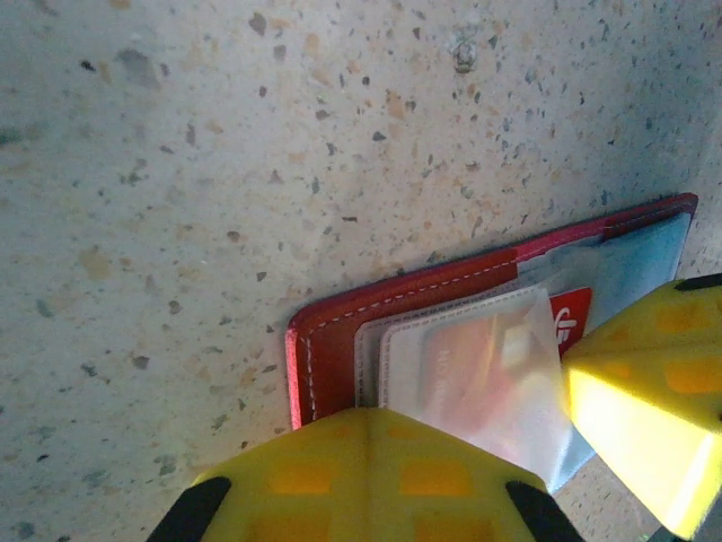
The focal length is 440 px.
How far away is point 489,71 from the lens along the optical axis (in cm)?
8.6

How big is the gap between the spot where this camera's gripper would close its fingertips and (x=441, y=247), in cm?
4.2

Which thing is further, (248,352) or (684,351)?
(684,351)

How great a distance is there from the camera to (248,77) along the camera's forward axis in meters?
0.061

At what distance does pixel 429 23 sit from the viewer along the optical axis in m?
0.075

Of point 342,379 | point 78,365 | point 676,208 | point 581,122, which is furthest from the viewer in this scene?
point 676,208

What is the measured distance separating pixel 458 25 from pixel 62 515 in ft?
0.341

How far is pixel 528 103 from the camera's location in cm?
9.6

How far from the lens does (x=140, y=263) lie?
6.1 centimetres

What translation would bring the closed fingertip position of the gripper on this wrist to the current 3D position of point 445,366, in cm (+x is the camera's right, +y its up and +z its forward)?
(1.7, 1.4, 0.1)

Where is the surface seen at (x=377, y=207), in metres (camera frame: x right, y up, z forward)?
(0.003, 0.012, 0.082)

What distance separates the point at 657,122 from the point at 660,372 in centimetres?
7.9

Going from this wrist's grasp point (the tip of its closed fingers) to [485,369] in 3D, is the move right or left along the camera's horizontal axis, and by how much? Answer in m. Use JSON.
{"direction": "right", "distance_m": 0.027}

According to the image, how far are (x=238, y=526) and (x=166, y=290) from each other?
0.033 metres

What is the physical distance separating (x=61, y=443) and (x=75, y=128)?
4.4cm

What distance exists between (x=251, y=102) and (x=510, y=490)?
65mm

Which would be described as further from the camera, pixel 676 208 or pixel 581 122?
pixel 676 208

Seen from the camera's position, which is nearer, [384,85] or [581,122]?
[384,85]

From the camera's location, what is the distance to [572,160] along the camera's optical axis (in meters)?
0.113

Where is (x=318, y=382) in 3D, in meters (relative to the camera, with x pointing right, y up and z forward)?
(-0.008, -0.021, 0.082)

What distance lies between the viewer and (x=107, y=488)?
0.069m

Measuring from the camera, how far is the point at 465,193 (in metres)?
0.094

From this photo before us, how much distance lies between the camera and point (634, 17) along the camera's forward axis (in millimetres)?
108

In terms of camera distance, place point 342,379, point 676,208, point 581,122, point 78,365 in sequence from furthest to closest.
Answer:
point 676,208, point 581,122, point 342,379, point 78,365

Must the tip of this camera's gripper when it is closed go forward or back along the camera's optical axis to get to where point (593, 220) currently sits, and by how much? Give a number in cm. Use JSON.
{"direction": "forward", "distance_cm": 3.2}

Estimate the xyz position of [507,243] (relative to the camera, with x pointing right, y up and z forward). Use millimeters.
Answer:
(36, 7, 108)
